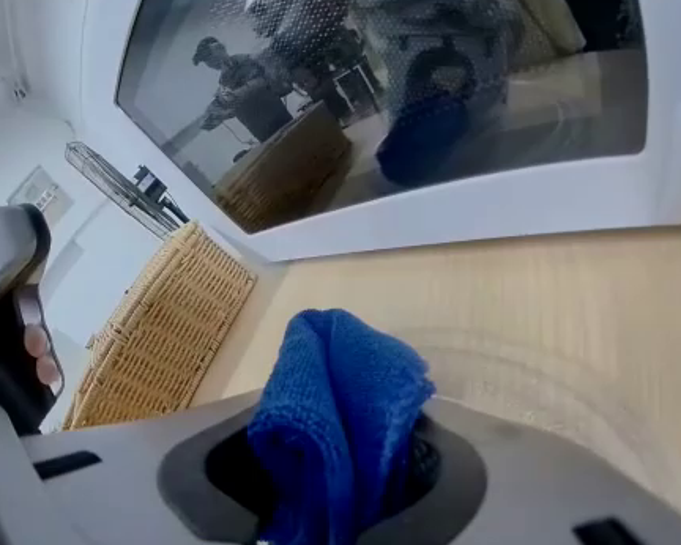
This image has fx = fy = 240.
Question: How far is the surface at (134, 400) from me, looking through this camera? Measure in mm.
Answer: 156 mm

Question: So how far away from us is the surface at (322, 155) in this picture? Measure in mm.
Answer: 120 mm

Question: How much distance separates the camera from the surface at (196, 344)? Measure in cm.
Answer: 21.1 cm

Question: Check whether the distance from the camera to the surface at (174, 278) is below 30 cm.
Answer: yes

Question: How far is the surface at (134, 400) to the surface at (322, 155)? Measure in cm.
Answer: 25.1 cm

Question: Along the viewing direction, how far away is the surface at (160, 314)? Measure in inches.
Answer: 7.3 in

